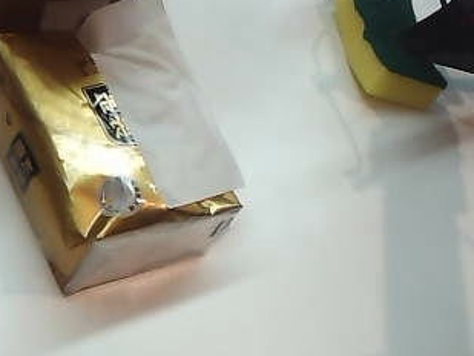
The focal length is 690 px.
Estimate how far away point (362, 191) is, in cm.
51.7
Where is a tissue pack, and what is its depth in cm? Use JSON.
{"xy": [106, 227], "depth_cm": 34.4}
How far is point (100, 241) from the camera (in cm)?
34.5
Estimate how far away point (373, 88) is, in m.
0.56
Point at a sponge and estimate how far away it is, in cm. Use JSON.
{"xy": [371, 14], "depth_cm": 57.1}
